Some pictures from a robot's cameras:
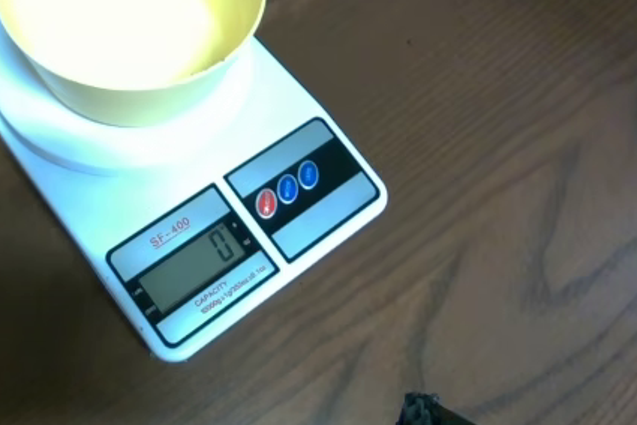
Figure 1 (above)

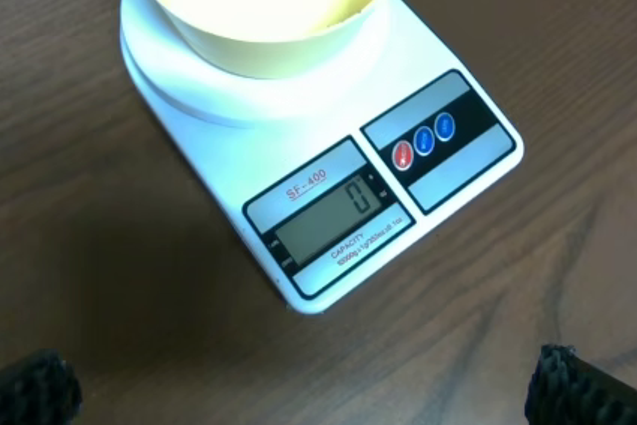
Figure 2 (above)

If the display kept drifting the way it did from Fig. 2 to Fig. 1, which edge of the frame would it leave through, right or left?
left
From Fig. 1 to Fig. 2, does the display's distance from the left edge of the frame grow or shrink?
grow
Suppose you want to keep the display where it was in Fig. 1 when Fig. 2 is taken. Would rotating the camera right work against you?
no
